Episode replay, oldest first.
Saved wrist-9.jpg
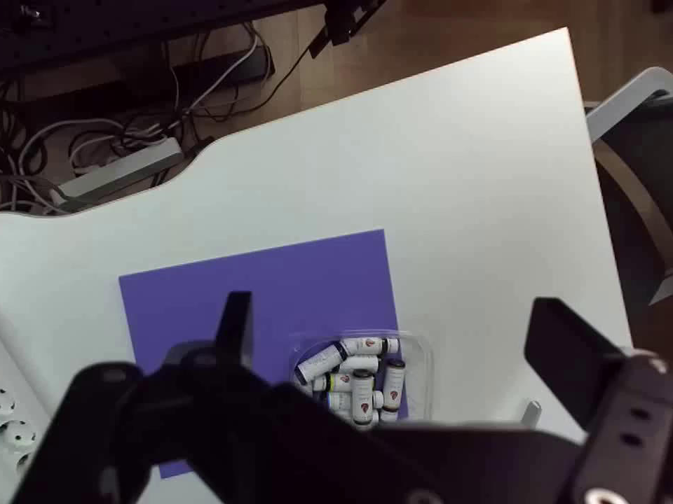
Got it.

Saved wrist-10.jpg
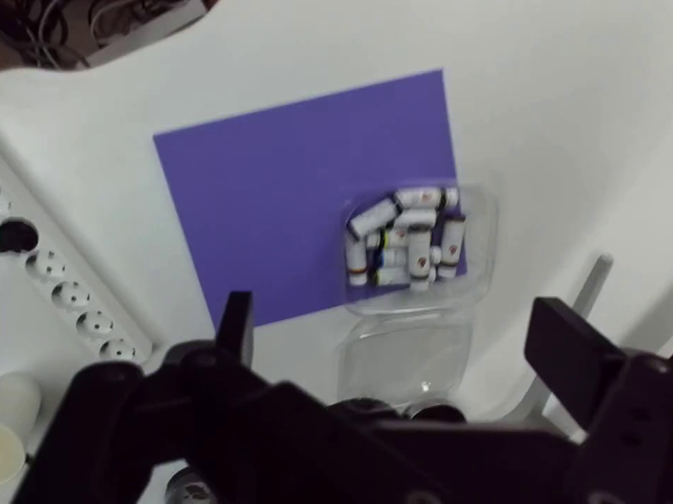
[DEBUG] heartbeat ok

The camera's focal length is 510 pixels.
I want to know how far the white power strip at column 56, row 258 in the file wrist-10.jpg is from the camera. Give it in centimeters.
Close to 52.9 cm.

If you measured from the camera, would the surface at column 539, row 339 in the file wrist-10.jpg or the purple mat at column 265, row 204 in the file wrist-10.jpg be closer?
The surface at column 539, row 339 in the file wrist-10.jpg is nearer.

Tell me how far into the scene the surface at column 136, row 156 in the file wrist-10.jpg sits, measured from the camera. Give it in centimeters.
Looks like 53.6 cm.

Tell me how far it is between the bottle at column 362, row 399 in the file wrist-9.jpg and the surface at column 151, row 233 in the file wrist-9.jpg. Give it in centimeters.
Around 31.9 cm, point to point.

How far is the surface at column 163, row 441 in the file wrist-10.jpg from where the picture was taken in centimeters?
Estimated at 11.1 cm.

